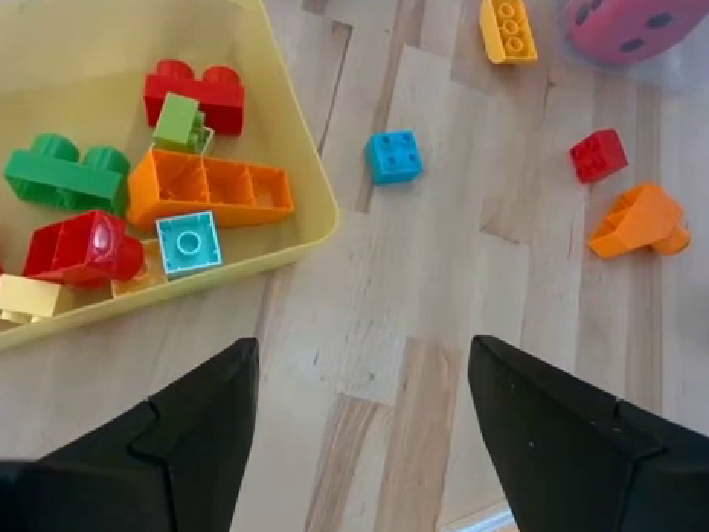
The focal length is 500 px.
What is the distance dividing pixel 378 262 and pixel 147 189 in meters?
0.165

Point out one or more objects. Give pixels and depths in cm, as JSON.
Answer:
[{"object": "yellow bin", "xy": [288, 144], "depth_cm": 33.6}]

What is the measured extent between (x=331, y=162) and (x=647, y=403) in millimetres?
303

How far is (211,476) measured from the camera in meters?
0.071

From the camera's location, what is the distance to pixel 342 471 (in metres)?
0.316

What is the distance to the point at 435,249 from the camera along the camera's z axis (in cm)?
37.3

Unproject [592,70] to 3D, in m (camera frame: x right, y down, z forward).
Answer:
(0.215, -0.177, 0.459)

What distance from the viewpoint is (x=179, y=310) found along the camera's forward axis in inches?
12.33

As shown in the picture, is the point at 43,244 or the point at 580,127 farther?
the point at 580,127

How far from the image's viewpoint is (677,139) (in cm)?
46.5

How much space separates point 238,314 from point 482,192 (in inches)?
8.35

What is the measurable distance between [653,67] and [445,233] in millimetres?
257

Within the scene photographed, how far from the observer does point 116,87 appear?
33.8 centimetres

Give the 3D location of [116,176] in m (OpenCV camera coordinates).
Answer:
(-0.145, -0.055, 0.290)

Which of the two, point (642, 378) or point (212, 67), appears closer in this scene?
point (212, 67)

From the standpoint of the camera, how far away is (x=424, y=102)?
0.403 m

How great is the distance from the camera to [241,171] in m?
0.308

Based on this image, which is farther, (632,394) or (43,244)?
(632,394)
